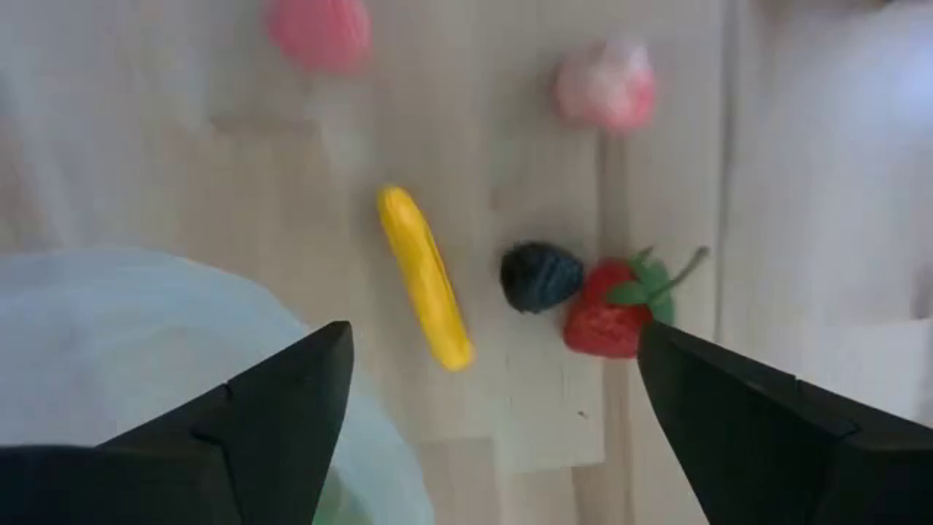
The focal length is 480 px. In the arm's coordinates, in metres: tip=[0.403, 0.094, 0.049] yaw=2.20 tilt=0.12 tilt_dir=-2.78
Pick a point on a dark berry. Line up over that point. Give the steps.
Dark berry: pixel (543, 277)
Where the gripper would land: (489, 271)
Error right in the picture: about 0.017 m
Error up in the picture: about 0.000 m
Picture right, in the arm's axes = (cos(yaw), sin(yaw)) = (cos(2.20), sin(2.20)) = (-0.589, 0.808)
Picture up, in the arm's axes = (-sin(yaw), cos(yaw)) = (-0.808, -0.589)
Move = error right * picture right + error up * picture up = 0.017 * (-0.589, 0.808) + 0.000 * (-0.808, -0.589) = (-0.010, 0.014) m
Goal = tip + move = (0.403, 0.094) + (-0.010, 0.014) = (0.393, 0.108) m
Distance to move = sqrt((-0.010)^2 + 0.014^2) = 0.017 m
Already lined up (within 0.02 m)? 0.017 < 0.02, so yes
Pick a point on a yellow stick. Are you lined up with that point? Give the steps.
Yellow stick: pixel (424, 296)
Where the gripper would land: (489, 271)
Error right in the picture: about -0.023 m
Error up in the picture: about -0.008 m
Picture right, in the arm's axes = (cos(yaw), sin(yaw)) = (cos(2.20), sin(2.20)) = (-0.589, 0.808)
Picture up, in the arm's axes = (-sin(yaw), cos(yaw)) = (-0.808, -0.589)
Move = error right * picture right + error up * picture up = -0.023 * (-0.589, 0.808) + (-0.008) * (-0.808, -0.589) = (0.020, -0.014) m
Goal = tip + move = (0.403, 0.094) + (0.020, -0.014) = (0.423, 0.080) m
Distance to move = sqrt(0.020^2 + (-0.014)^2) = 0.024 m
Lined up (within 0.02 m)? 0.024 >= 0.02, so no
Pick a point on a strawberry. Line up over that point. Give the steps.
Strawberry: pixel (613, 309)
Where the gripper would land: (489, 271)
Error right in the picture: about 0.041 m
Error up in the picture: about -0.011 m
Picture right, in the arm's axes = (cos(yaw), sin(yaw)) = (cos(2.20), sin(2.20)) = (-0.589, 0.808)
Picture up, in the arm's axes = (-sin(yaw), cos(yaw)) = (-0.808, -0.589)
Move = error right * picture right + error up * picture up = 0.041 * (-0.589, 0.808) + (-0.011) * (-0.808, -0.589) = (-0.015, 0.040) m
Goal = tip + move = (0.403, 0.094) + (-0.015, 0.040) = (0.388, 0.134) m
Distance to move = sqrt((-0.015)^2 + 0.040^2) = 0.043 m
Already lined up (within 0.02 m)? 0.043 >= 0.02, so no
